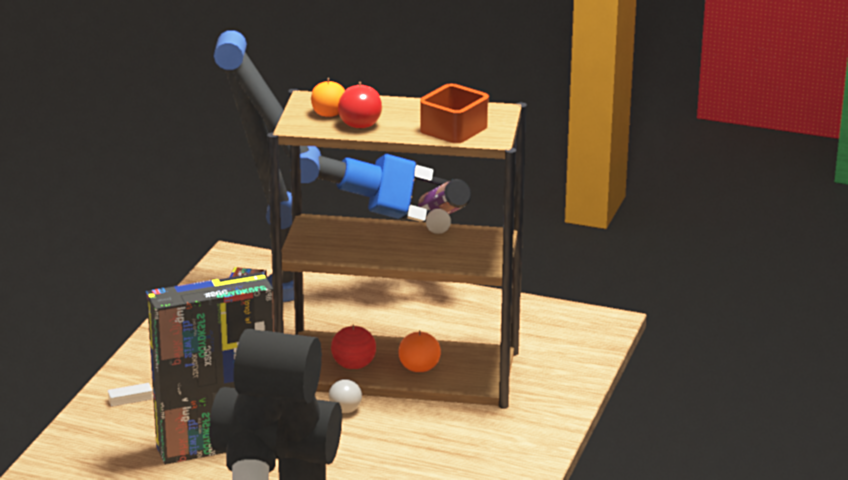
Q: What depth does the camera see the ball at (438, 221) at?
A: Estimated at 3.69 m.
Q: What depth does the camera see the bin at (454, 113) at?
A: Estimated at 3.46 m.
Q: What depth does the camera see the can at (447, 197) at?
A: Estimated at 3.87 m.
